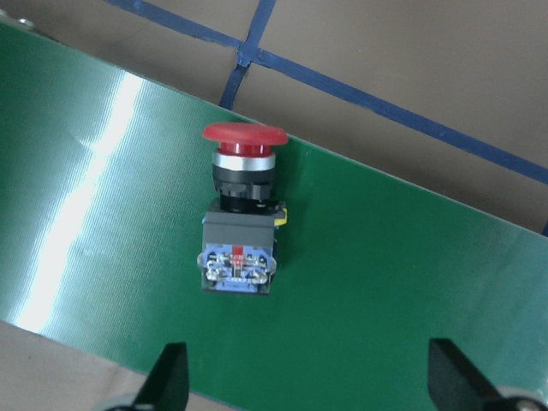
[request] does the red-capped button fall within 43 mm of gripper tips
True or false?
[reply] false
